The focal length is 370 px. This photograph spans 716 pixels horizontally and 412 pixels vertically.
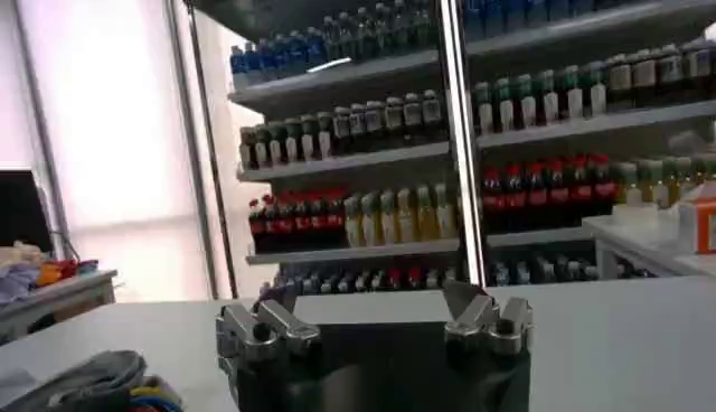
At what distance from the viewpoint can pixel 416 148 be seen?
4.539 feet

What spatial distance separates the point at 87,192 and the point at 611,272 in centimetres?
308.6

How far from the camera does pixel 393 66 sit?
1399 millimetres

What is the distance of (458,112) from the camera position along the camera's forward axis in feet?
3.924

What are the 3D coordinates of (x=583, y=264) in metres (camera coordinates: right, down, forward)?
(0.776, 0.180, 1.290)

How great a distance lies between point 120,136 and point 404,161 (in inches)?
79.09

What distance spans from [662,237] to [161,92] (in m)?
2.627

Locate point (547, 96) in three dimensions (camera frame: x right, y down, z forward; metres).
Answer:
(0.640, -0.401, 1.271)

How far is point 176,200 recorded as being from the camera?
7.906 ft

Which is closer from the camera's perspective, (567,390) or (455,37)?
(567,390)

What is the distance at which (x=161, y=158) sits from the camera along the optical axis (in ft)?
7.901

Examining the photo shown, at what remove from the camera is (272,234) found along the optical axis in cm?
157.6

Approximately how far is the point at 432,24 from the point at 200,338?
1.302 meters

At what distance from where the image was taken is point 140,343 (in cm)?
59.3

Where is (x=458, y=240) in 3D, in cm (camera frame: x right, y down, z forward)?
(35.1, 9.8, 135.6)

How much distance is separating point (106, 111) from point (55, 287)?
178.0 cm

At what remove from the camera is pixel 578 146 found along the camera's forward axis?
1.487m

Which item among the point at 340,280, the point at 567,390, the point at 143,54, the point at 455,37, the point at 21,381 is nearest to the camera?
the point at 567,390

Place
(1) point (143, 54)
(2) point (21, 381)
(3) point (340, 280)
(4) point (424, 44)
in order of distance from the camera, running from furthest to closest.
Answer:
1. (1) point (143, 54)
2. (3) point (340, 280)
3. (4) point (424, 44)
4. (2) point (21, 381)

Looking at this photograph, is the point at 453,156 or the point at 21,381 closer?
the point at 21,381

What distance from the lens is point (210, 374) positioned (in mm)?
456

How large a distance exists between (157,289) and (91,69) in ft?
5.091

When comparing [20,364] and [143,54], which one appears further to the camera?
[143,54]
